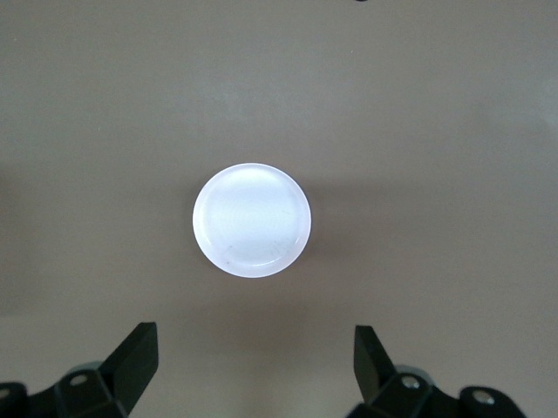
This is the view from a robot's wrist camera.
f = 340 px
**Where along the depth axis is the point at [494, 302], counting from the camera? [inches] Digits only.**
23

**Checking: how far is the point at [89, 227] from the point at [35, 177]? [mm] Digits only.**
111

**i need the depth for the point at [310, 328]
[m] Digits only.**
0.59

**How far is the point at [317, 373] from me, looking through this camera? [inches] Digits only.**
24

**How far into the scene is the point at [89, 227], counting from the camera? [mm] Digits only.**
544

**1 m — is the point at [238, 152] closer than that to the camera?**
Yes

